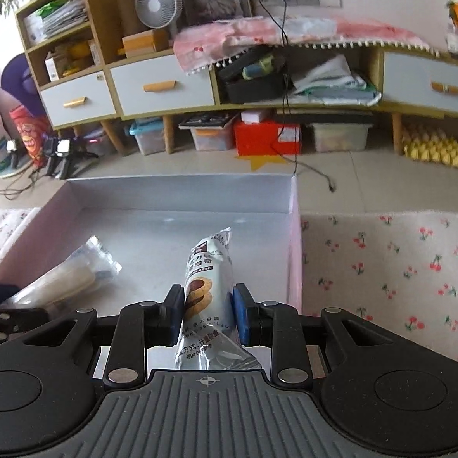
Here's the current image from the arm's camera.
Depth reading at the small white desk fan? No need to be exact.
roughly 0.81 m
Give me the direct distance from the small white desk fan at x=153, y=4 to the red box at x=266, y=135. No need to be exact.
roughly 0.64 m
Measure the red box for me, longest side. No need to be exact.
roughly 0.23 m
